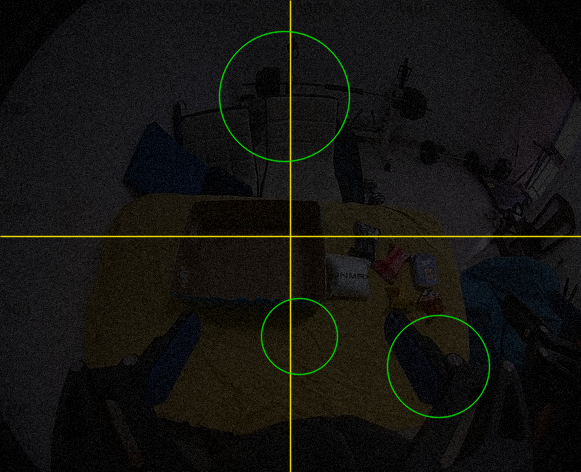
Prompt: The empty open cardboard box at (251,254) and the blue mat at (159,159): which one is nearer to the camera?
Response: The empty open cardboard box

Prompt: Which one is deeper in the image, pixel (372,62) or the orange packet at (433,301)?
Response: Pixel (372,62)

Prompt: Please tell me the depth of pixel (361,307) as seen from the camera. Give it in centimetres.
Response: About 52.9 cm

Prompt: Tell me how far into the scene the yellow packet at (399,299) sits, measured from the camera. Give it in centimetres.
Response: About 49.5 cm

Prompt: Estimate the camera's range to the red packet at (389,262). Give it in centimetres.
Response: About 56.8 cm

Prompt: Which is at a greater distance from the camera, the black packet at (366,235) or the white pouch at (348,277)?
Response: The black packet

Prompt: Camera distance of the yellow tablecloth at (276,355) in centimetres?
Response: About 46.3 cm

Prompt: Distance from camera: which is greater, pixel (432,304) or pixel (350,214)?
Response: Pixel (350,214)

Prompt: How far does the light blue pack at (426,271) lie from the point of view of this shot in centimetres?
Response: About 55.2 cm

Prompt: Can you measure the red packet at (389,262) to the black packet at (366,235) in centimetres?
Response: About 10.8 cm

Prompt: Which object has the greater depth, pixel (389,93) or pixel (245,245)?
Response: Pixel (389,93)

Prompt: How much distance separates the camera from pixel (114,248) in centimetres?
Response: About 55.7 cm

